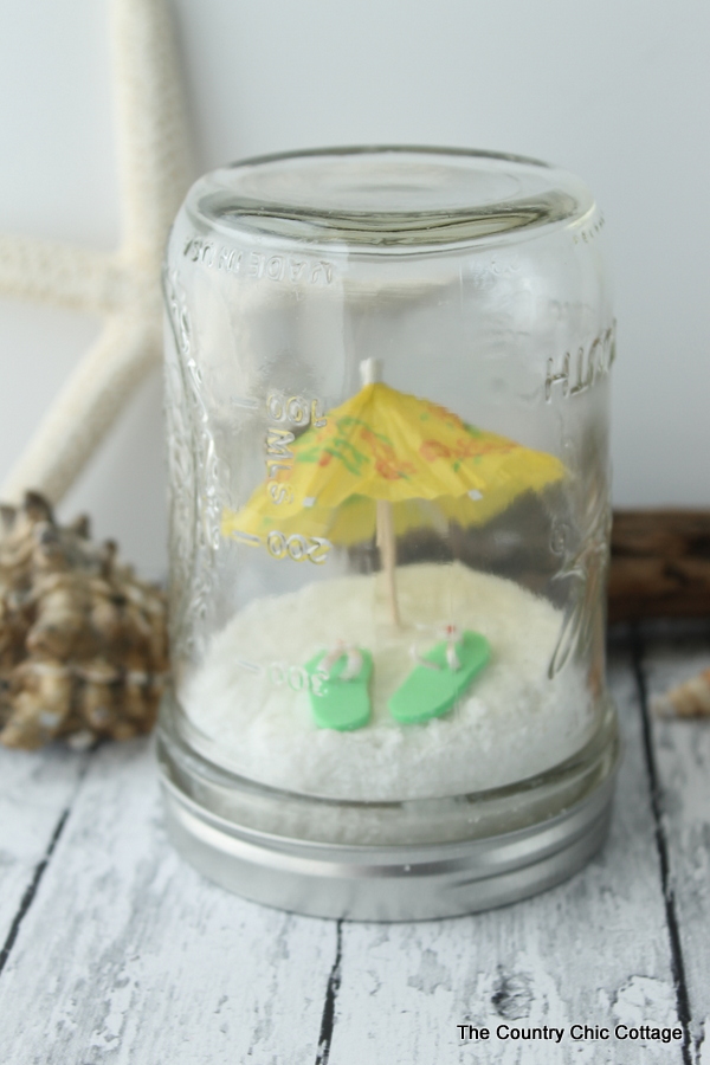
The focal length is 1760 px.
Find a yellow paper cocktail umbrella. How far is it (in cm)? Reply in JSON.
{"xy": [389, 473], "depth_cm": 33.2}
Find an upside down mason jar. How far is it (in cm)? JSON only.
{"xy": [385, 533], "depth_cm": 34.0}
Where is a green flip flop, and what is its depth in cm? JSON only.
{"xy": [440, 678], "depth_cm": 33.7}
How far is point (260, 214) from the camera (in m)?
0.330
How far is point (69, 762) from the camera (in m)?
0.402
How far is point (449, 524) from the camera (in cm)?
33.5
